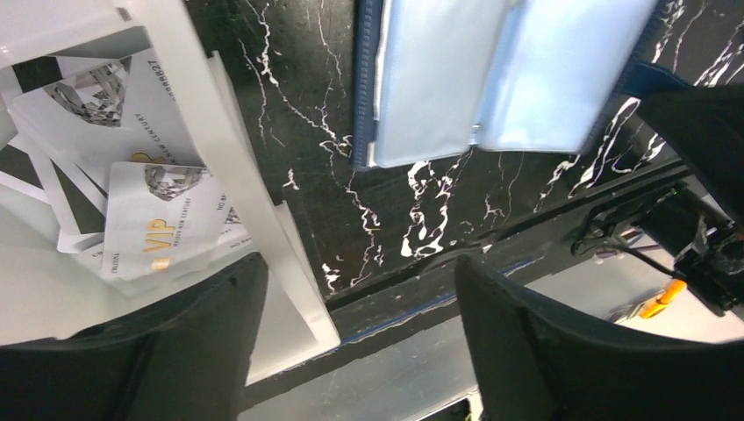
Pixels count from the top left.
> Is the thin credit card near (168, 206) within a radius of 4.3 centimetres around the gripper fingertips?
No
